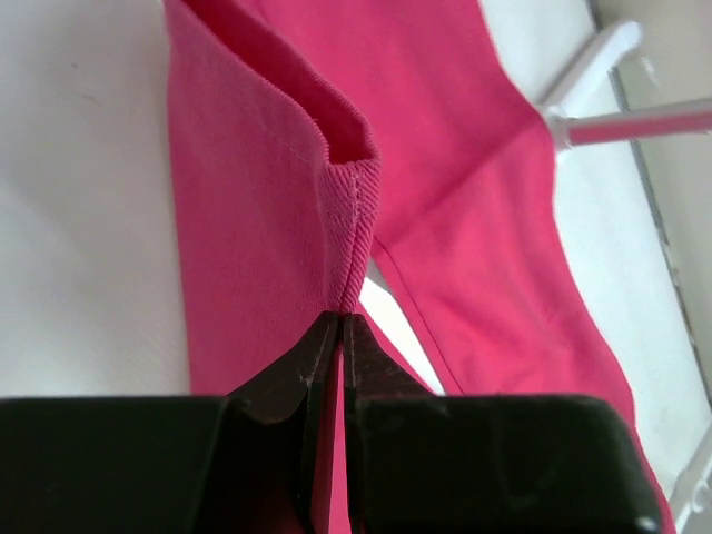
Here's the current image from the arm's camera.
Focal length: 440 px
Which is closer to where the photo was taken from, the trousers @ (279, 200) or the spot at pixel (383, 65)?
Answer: the trousers @ (279, 200)
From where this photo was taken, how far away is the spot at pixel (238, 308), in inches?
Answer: ~8.5in
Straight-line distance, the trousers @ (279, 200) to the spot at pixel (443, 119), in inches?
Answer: ~9.2in
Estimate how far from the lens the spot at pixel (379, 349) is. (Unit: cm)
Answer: ~10.6cm
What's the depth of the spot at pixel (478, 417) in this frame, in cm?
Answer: ~3.3cm
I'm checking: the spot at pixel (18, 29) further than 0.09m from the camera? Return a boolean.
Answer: true
